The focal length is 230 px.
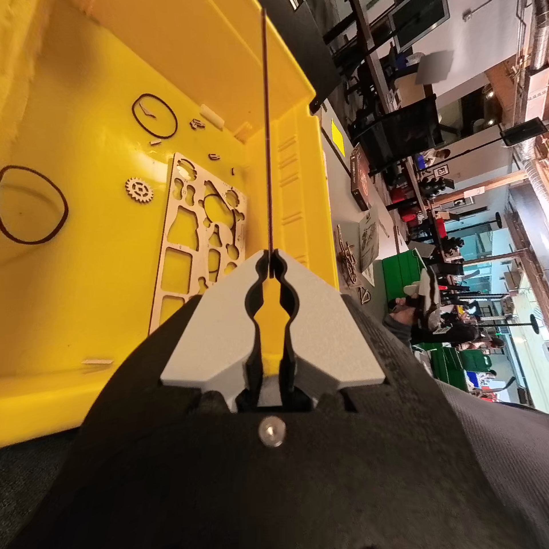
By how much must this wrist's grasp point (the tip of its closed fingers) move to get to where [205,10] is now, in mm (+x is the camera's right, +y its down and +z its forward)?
(-56, -195, 32)

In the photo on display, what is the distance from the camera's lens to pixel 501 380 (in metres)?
4.51

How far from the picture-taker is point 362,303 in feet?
1.75

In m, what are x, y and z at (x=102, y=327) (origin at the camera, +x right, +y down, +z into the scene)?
(-0.110, 0.034, 0.147)

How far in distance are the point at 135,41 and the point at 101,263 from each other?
196 millimetres

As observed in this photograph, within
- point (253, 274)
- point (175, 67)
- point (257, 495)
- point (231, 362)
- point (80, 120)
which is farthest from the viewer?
point (175, 67)

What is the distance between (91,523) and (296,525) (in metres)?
0.03

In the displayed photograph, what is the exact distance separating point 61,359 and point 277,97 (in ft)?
0.98

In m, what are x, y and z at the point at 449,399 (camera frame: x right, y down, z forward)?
(0.270, 0.193, 0.356)

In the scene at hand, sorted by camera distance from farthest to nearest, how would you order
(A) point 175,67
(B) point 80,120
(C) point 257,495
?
1. (A) point 175,67
2. (B) point 80,120
3. (C) point 257,495

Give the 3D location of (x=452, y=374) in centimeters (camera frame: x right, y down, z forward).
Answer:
(99.6, 56.0, 129.1)

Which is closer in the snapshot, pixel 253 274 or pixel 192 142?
pixel 253 274

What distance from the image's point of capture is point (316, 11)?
345.0cm

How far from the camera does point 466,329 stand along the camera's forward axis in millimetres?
520

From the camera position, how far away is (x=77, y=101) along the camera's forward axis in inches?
6.31

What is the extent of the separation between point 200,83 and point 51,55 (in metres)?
0.12

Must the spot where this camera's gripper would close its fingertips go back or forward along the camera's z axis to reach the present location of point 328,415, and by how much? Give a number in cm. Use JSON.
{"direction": "back", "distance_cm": 9.9}

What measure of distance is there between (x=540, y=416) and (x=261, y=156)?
528 mm

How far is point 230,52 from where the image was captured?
0.695 feet

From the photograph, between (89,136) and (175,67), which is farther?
(175,67)

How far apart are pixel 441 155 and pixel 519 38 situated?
237.2 cm

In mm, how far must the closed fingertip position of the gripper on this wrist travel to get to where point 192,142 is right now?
168

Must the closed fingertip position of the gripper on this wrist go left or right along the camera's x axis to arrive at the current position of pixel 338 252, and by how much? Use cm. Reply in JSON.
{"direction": "right", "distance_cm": 13.7}

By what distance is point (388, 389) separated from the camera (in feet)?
0.20

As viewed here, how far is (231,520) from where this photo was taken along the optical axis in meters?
0.04

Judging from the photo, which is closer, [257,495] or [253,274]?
[257,495]

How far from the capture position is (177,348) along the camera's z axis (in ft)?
0.24
